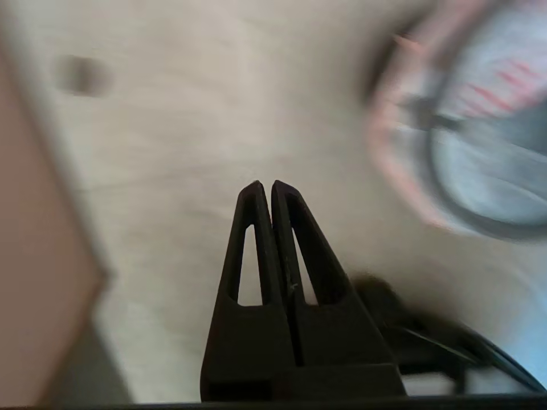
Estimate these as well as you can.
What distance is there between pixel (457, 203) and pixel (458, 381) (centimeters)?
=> Roughly 27.9 cm
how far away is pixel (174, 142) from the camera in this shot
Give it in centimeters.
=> Roughly 60.3 cm
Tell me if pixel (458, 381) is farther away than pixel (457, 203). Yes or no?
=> Yes
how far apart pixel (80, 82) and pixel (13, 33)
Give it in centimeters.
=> Roughly 10.8 cm
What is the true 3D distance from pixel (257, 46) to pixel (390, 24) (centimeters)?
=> Roughly 19.7 cm
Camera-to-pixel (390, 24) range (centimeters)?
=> Roughly 55.8 cm
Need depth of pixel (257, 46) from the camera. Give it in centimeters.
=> Roughly 55.4 cm
